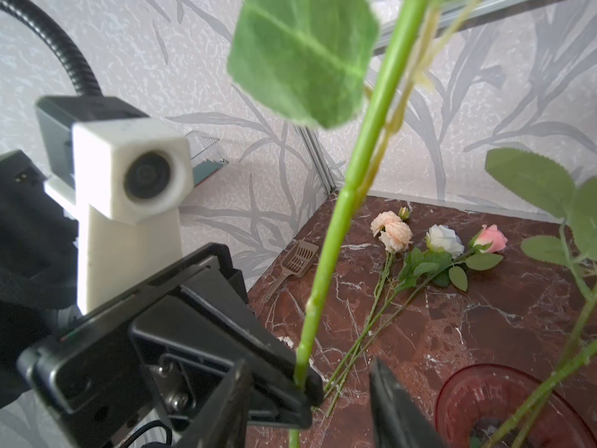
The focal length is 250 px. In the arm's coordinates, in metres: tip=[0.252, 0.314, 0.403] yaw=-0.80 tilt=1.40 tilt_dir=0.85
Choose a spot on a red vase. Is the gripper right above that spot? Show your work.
Red vase: at (485, 391)
Where the gripper would land: (308, 376)
Offset right in the image ≈ 0.084 m
Offset up in the image ≈ 0.046 m (measured parallel to the ground, though from here the point appears below the landing spot)
Image right, in the arm's axes = (cos(yaw), sin(yaw)) = (cos(-0.80), sin(-0.80)) = (0.697, -0.717)
Image up, in the arm's axes = (-sin(yaw), cos(yaw)) = (0.717, 0.697)
Move = offset right × image right + offset up × image up = 0.084 × (0.697, -0.717) + 0.046 × (0.717, 0.697) = (0.092, -0.028) m
New position = tip + move = (0.252, 0.314) + (0.092, -0.028) = (0.344, 0.286) m
Distance to move = √(0.092² + (-0.028)²) = 0.096 m
Lined up (within 0.02 m)? 0.096 ≥ 0.02, so no
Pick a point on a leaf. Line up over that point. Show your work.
Leaf: at (533, 176)
Where the gripper would land: (308, 376)
Offset right in the image ≈ 0.159 m
Offset up in the image ≈ 0.122 m
Image right, in the arm's axes = (cos(yaw), sin(yaw)) = (cos(-0.80), sin(-0.80)) = (0.697, -0.717)
Image up, in the arm's axes = (-sin(yaw), cos(yaw)) = (0.717, 0.697)
Move = offset right × image right + offset up × image up = 0.159 × (0.697, -0.717) + 0.122 × (0.717, 0.697) = (0.198, -0.029) m
New position = tip + move = (0.252, 0.314) + (0.198, -0.029) = (0.450, 0.285) m
Distance to move = √(0.198² + (-0.029)²) = 0.200 m
Lined up to begin with (within 0.02 m)? 0.200 ≥ 0.02, so no
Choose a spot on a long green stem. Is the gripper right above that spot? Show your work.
Long green stem: at (378, 109)
Where the gripper would land: (308, 376)
Offset right in the image ≈ 0.051 m
Offset up in the image ≈ 0.018 m
Image right, in the arm's axes = (cos(yaw), sin(yaw)) = (cos(-0.80), sin(-0.80)) = (0.697, -0.717)
Image up, in the arm's axes = (-sin(yaw), cos(yaw)) = (0.717, 0.697)
Move = offset right × image right + offset up × image up = 0.051 × (0.697, -0.717) + 0.018 × (0.717, 0.697) = (0.048, -0.024) m
New position = tip + move = (0.252, 0.314) + (0.048, -0.024) = (0.300, 0.290) m
Distance to move = √(0.048² + (-0.024)²) = 0.054 m
Lined up (within 0.02 m)? 0.054 ≥ 0.02, so no
